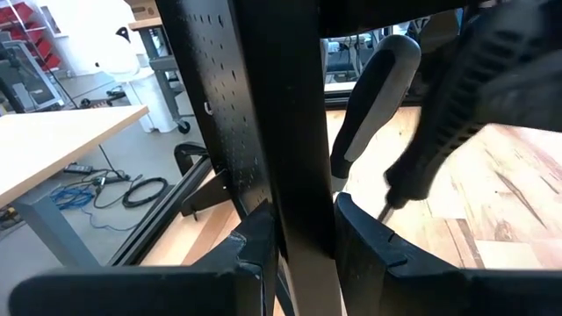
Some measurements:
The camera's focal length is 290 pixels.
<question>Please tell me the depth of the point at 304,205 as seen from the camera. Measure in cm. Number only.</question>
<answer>8.6</answer>
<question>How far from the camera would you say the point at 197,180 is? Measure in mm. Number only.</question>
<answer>436</answer>
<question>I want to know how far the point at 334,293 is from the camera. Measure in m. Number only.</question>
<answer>0.107</answer>
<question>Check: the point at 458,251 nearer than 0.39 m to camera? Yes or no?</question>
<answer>yes</answer>
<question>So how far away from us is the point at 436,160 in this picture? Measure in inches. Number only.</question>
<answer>4.7</answer>
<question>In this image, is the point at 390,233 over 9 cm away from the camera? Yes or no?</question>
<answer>no</answer>
